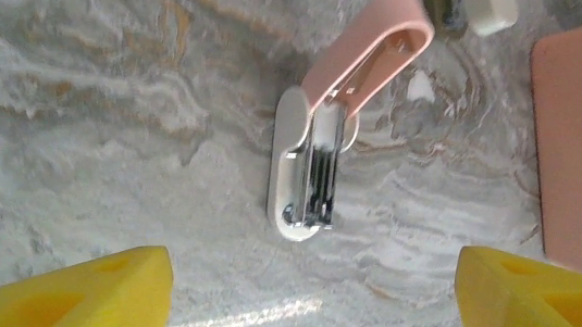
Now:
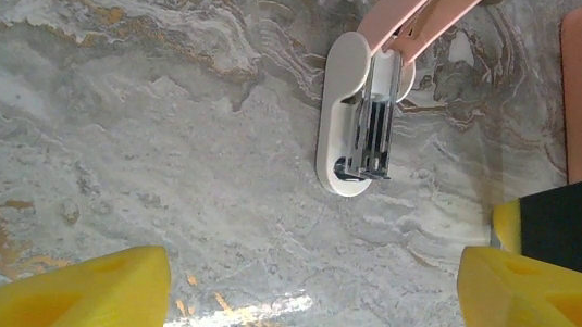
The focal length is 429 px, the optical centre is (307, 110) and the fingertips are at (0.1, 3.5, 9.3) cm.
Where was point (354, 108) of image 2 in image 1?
[301, 158]
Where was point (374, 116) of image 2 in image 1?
[321, 166]
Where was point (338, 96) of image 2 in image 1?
[285, 147]
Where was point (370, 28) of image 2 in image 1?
[311, 85]
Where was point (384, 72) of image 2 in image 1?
[328, 124]
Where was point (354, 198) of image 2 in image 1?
[306, 240]
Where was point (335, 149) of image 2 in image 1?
[283, 197]
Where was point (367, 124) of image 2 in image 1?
[310, 175]
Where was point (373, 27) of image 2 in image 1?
[314, 84]
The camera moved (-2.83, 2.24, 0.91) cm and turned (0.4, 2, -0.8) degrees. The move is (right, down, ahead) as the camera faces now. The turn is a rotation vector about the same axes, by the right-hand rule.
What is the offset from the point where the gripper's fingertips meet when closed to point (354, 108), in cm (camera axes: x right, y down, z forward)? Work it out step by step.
Same point in image 1: (301, 158)
Lens distortion: small
With the camera's turn undone = (301, 158) rotated by (-0.4, -2, 0.8) degrees = (285, 161)
Disparity in x = 285 - 354 = -69 px
Pixels from centre = 285 - 307 = -22 px
Depth = (focal length * move right - pixels from centre * move ahead) / disparity = (429 * (-2.83) - (-22) * 0.91) / (-69) = (-1214.07 - (-20.02)) / (-69) = -1194.05 / (-69) = 17.3 cm
Right of the camera = (x - centre x) * depth / focal length = (354 - 307) * 17.3 / 429 = 1.9 cm
Down from the camera = (y - centre y) * depth / focal length = (108 - 110) * 17.3 / 429 = -0.1 cm
Offset = (right, down, depth) - fingertips = (1.9, -0.1, 17.3) - (0.1, 3.5, 9.3) = (1.8, -3.6, 8.0) cm
Between the fingers? no
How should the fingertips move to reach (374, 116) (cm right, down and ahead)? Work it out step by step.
Same point in image 1: (321, 166)
Lens distortion: small
With the camera's turn undone = (321, 166) rotated by (-0.4, -2, 0.8) degrees = (305, 169)
Disparity in x = 305 - 374 = -69 px
Pixels from centre = 305 - 307 = -2 px
Depth = (focal length * move right - pixels from centre * move ahead) / disparity = (429 * (-2.83) - (-2) * 0.91) / (-69) = (-1214.07 - (-1.82)) / (-69) = -1212.25 / (-69) = 17.6 cm
Right of the camera = (x - centre x) * depth / focal length = (374 - 307) * 17.6 / 429 = 2.7 cm
Down from the camera = (y - centre y) * depth / focal length = (116 - 110) * 17.6 / 429 = 0.2 cm
Offset = (right, down, depth) - fingertips = (2.7, 0.2, 17.6) - (0.1, 3.5, 9.3) = (2.6, -3.3, 8.3) cm
Between the fingers? no
